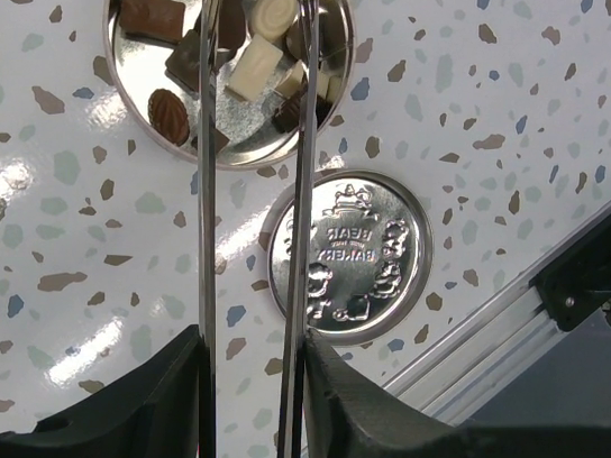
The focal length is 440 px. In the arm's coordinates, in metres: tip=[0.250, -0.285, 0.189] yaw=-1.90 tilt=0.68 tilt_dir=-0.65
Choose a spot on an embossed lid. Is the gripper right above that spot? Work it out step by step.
Embossed lid: pixel (371, 245)
Spot straight below the gripper: (201, 247)
Offset right in the picture ≈ 0.133 m
Offset up in the picture ≈ -0.003 m
Picture right, in the arm's axes = (cos(yaw), sin(yaw)) = (cos(-1.90), sin(-1.90)) = (-0.323, -0.946)
Picture up, in the arm's axes = (-sin(yaw), cos(yaw)) = (0.946, -0.323)
Move = offset right × picture right + offset up × picture up = 0.133 × (-0.323, -0.946) + (-0.003) × (0.946, -0.323) = (-0.046, -0.125) m
Target = tip + move = (0.250, -0.285) + (-0.046, -0.125) = (0.204, -0.410) m
Distance to move = √((-0.046)² + (-0.125)²) = 0.133 m
Lined up (within 0.02 m)? 0.133 ≥ 0.02, so no
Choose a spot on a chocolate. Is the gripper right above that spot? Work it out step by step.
Chocolate: pixel (165, 108)
Spot straight below the gripper: (201, 247)
Offset right in the picture ≈ -0.021 m
Offset up in the picture ≈ 0.090 m
Picture right, in the arm's axes = (cos(yaw), sin(yaw)) = (cos(-1.90), sin(-1.90)) = (-0.323, -0.946)
Picture up, in the arm's axes = (-sin(yaw), cos(yaw)) = (0.946, -0.323)
Move = offset right × picture right + offset up × picture up = -0.021 × (-0.323, -0.946) + 0.090 × (0.946, -0.323) = (0.092, -0.009) m
Target = tip + move = (0.250, -0.285) + (0.092, -0.009) = (0.342, -0.294) m
Distance to move = √(0.092² + (-0.009)²) = 0.092 m
Lined up (within 0.02 m)? 0.092 ≥ 0.02, so no
